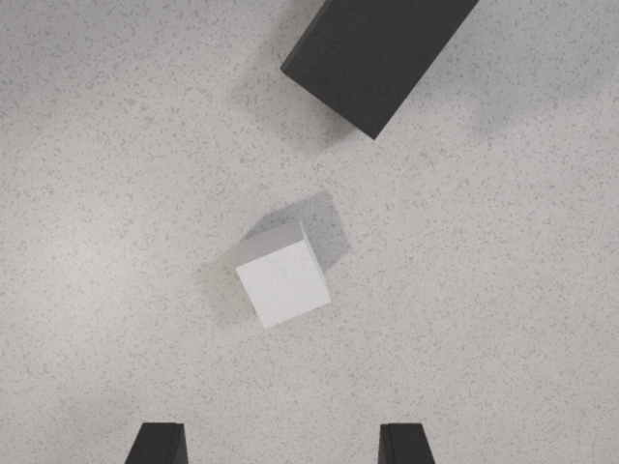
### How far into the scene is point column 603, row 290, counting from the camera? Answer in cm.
Depth: 27.5 cm.

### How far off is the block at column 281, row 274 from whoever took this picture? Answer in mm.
It's 227 mm away.

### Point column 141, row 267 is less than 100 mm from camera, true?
nope

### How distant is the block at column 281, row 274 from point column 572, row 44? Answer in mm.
Looks like 150 mm.

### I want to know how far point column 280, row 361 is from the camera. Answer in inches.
Looks like 10.7 in.

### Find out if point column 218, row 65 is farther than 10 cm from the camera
yep

